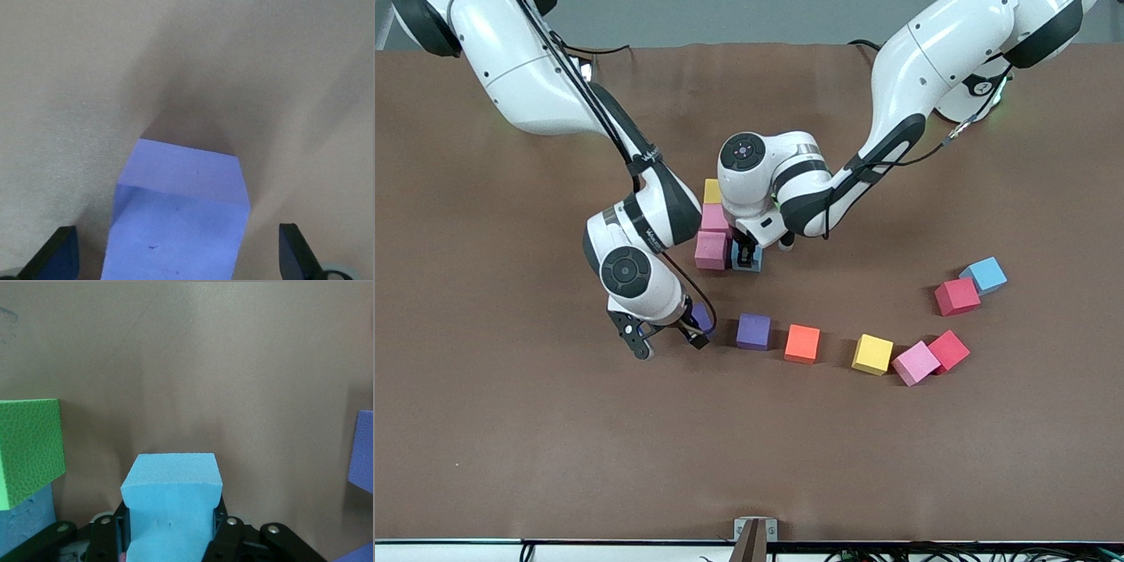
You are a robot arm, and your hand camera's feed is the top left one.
- Find the distance between the purple block seen at <177, 247> and the camera.
- Around 15.3 centimeters.
